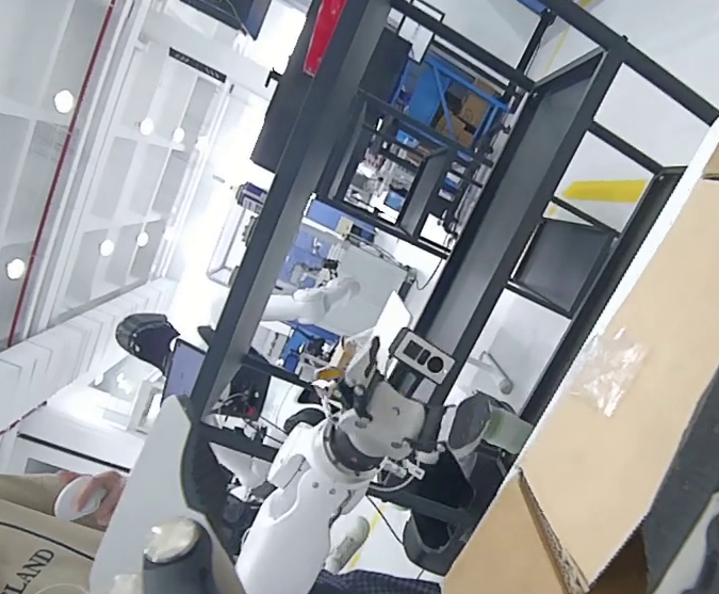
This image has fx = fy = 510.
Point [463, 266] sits 102.8cm from the camera.
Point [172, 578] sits 7.5cm from the camera.
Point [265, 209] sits 75.8cm from the camera.
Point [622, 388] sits 28.0cm from the camera.
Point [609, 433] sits 27.5cm from the camera.
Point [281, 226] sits 81.1cm from the camera.
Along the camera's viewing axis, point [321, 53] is 78.5cm out.
